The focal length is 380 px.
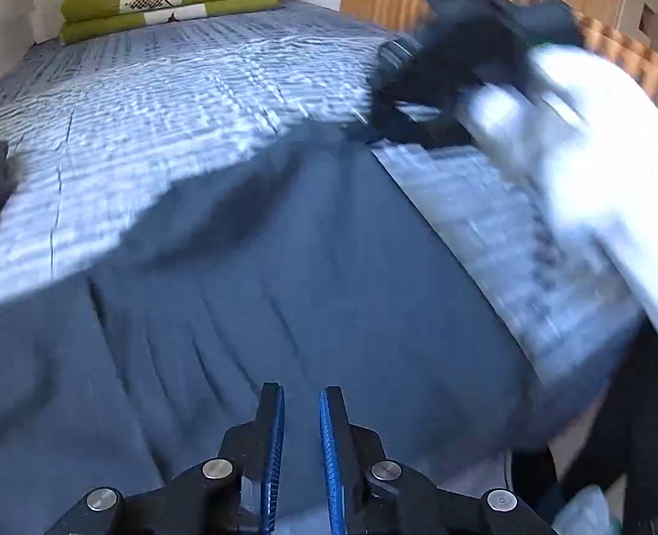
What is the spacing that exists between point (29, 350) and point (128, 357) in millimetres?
85

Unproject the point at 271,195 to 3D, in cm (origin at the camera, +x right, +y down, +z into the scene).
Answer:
(-5.1, -6.5, 33.4)

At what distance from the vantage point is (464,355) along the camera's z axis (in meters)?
0.25

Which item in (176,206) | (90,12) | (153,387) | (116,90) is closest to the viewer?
(153,387)

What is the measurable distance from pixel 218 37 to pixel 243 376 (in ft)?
3.53

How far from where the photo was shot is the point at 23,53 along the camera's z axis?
109.1cm

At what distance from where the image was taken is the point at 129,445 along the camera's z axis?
180mm

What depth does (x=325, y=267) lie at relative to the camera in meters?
0.29

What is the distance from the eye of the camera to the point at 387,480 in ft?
0.24

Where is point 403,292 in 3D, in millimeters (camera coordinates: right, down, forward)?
(56, 18, 281)

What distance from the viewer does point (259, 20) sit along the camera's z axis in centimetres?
115.8

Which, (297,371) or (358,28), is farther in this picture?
(358,28)

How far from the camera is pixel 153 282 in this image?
26.4cm

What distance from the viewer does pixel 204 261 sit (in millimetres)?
284

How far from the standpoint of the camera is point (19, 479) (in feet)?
0.48

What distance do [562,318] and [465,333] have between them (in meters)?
0.13

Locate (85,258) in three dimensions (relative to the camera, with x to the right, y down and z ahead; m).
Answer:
(-0.222, -0.011, 0.297)

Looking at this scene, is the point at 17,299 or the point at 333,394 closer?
the point at 333,394

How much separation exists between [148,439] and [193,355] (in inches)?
2.48

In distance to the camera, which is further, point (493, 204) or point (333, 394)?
point (493, 204)

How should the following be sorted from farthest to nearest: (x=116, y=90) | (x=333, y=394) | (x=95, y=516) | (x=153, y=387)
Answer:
(x=116, y=90), (x=153, y=387), (x=333, y=394), (x=95, y=516)

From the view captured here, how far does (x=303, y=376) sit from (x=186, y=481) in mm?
162

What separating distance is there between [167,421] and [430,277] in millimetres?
214
